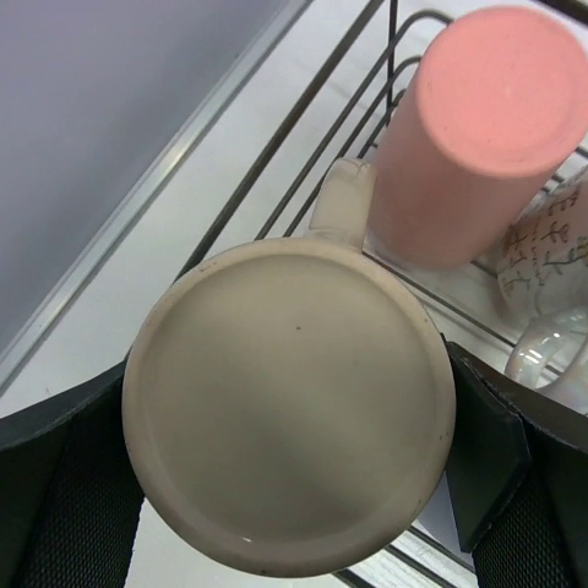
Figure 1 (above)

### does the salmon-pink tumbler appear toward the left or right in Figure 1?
right

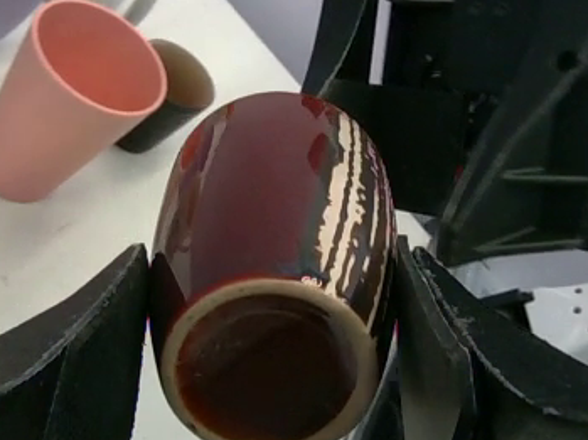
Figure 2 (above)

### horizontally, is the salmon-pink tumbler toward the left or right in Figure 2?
left

